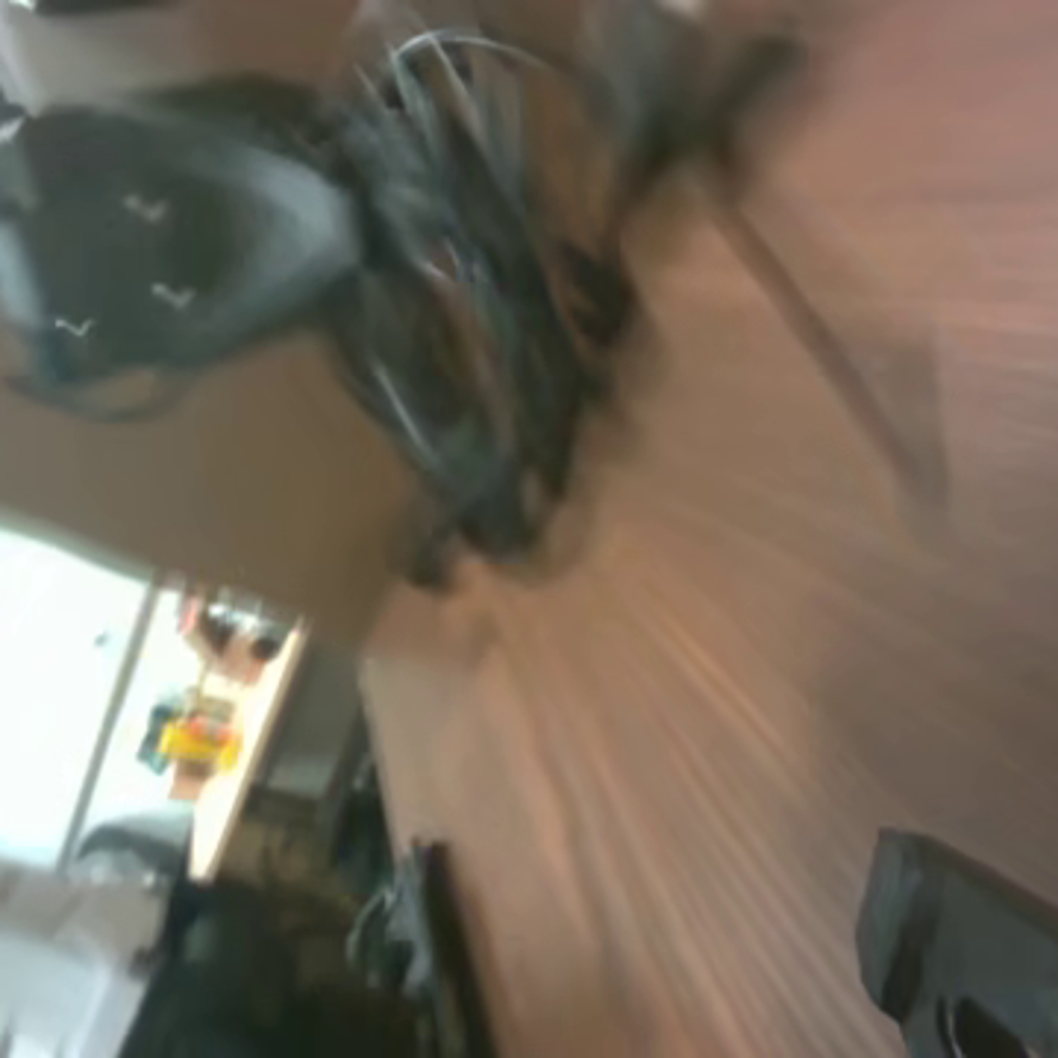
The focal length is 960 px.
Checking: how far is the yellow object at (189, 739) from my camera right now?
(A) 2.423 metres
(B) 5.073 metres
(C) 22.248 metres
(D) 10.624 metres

A

